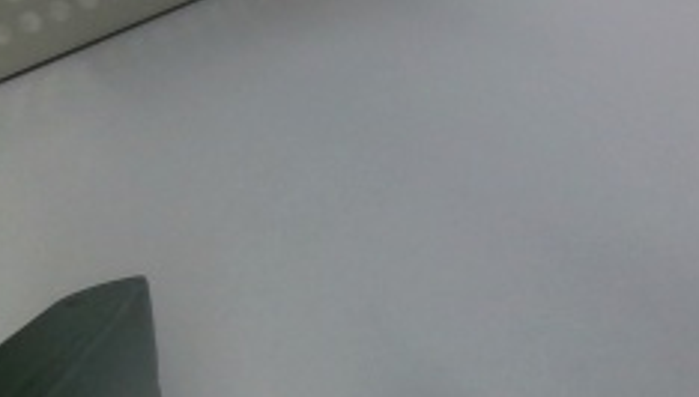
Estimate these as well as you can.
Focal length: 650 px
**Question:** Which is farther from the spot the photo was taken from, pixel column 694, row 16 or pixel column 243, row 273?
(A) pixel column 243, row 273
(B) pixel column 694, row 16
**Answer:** (B) pixel column 694, row 16

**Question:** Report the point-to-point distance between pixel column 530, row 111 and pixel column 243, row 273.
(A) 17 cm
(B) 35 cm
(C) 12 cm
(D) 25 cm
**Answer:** (C) 12 cm

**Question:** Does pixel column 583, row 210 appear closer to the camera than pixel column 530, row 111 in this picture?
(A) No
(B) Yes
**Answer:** (B) Yes

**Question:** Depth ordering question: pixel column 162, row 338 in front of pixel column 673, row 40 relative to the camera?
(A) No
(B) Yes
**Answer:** (B) Yes

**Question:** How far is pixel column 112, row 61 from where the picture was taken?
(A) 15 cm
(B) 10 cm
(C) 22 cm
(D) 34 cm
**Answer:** (D) 34 cm

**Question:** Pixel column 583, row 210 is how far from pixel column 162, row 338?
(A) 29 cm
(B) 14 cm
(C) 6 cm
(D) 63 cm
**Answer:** (B) 14 cm

